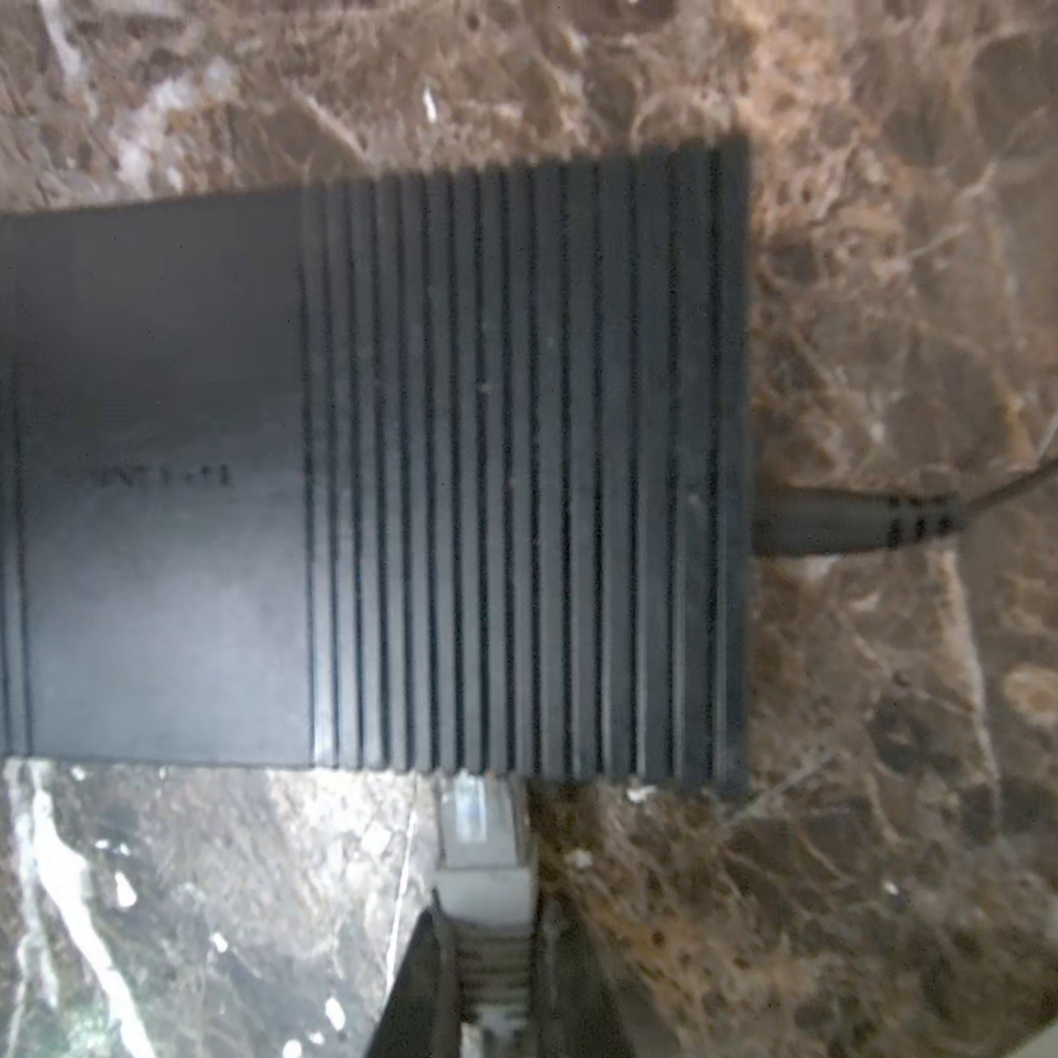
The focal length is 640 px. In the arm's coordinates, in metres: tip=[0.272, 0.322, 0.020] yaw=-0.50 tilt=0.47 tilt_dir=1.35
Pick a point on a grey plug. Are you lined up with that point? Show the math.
Grey plug: pixel (483, 842)
Where the gripper would land: (493, 932)
Error right in the image ≈ 0.000 m
Error up in the image ≈ 0.015 m
Image right, in the arm's axes = (cos(yaw), sin(yaw)) = (cos(-0.50), sin(-0.50)) = (0.878, -0.479)
Image up, in the arm's axes = (-sin(yaw), cos(yaw)) = (0.479, 0.878)
Move = error right * image right + error up * image up = 0.000 * (0.878, -0.479) + 0.015 * (0.479, 0.878) = (0.007, 0.013) m
New position = tip + move = (0.272, 0.322) + (0.007, 0.013) = (0.279, 0.335) m
Length of the move = sqrt(0.007^2 + 0.013^2) = 0.015 m
Lined up (within 0.02 m)? 0.015 < 0.02, so yes
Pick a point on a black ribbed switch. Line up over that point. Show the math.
Black ribbed switch: pixel (220, 475)
Where the gripper would land: (493, 932)
Error right in the image ≈ -0.029 m
Error up in the image ≈ 0.061 m
Image right, in the arm's axes = (cos(yaw), sin(yaw)) = (cos(-0.50), sin(-0.50)) = (0.878, -0.479)
Image up, in the arm's axes = (-sin(yaw), cos(yaw)) = (0.479, 0.878)
Move = error right * image right + error up * image up = -0.029 * (0.878, -0.479) + 0.061 * (0.479, 0.878) = (0.004, 0.067) m
New position = tip + move = (0.272, 0.322) + (0.004, 0.067) = (0.276, 0.389) m
Length of the move = sqrt(0.004^2 + 0.067^2) = 0.067 m
Lined up to begin with (within 0.02 m)? 0.067 >= 0.02, so no
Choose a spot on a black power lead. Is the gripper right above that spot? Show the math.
Black power lead: pixel (855, 521)
Where the gripper would land: (493, 932)
Error right in the image ≈ 0.050 m
Error up in the image ≈ 0.056 m
Image right, in the arm's axes = (cos(yaw), sin(yaw)) = (cos(-0.50), sin(-0.50)) = (0.878, -0.479)
Image up, in the arm's axes = (-sin(yaw), cos(yaw)) = (0.479, 0.878)
Move = error right * image right + error up * image up = 0.050 * (0.878, -0.479) + 0.056 * (0.479, 0.878) = (0.071, 0.025) m
New position = tip + move = (0.272, 0.322) + (0.071, 0.025) = (0.343, 0.347) m
Length of the move = sqrt(0.071^2 + 0.025^2) = 0.075 m
Lined up (within 0.02 m)? 0.075 >= 0.02, so no
